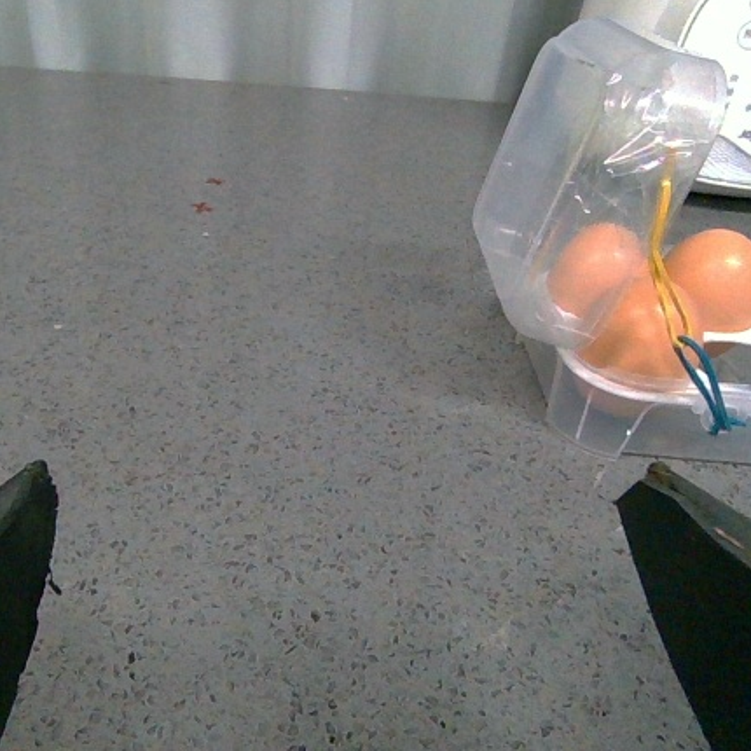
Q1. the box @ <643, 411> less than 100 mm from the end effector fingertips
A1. no

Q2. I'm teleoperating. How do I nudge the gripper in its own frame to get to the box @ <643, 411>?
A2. 119 mm right, 72 mm down and 119 mm forward

